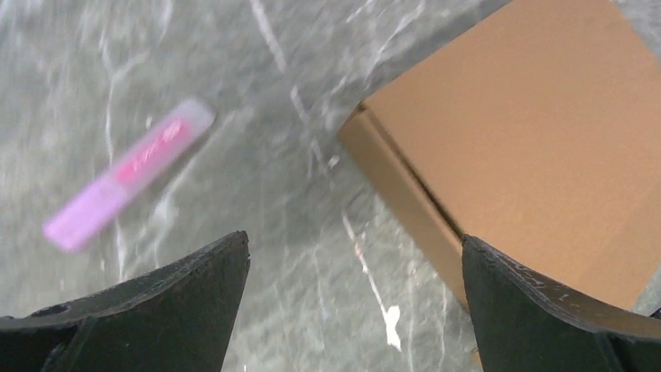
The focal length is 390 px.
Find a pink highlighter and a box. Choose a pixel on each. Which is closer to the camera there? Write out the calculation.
Pink highlighter: at (93, 209), depth ≈ 22.7 cm
Box: at (529, 145), depth ≈ 27.6 cm
Compare the depths: 22.7 < 27.6
Answer: pink highlighter
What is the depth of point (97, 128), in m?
0.248
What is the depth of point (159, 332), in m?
0.087
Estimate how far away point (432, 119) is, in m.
0.256
